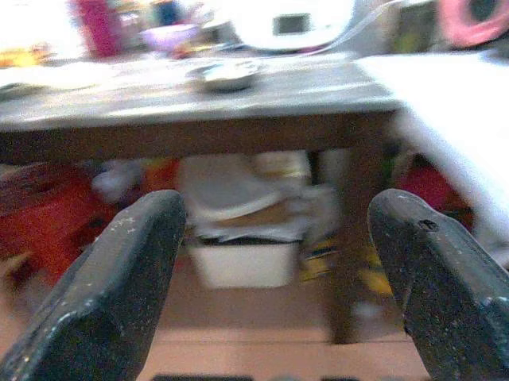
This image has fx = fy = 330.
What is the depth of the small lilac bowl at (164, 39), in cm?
89.5
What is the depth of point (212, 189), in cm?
99.5
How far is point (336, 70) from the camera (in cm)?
64.1
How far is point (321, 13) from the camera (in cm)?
77.8
